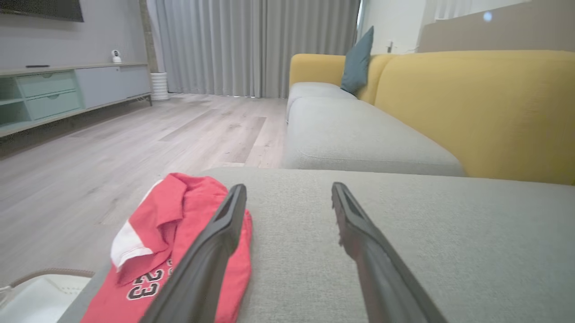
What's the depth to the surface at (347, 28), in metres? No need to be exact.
Roughly 3.28m
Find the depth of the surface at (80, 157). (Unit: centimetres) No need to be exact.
Roughly 134cm
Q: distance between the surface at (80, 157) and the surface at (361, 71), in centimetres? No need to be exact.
Roughly 207cm
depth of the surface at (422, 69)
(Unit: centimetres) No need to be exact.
Roughly 104cm
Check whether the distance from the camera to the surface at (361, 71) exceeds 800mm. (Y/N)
Y
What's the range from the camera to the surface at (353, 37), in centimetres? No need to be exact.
Roughly 331cm
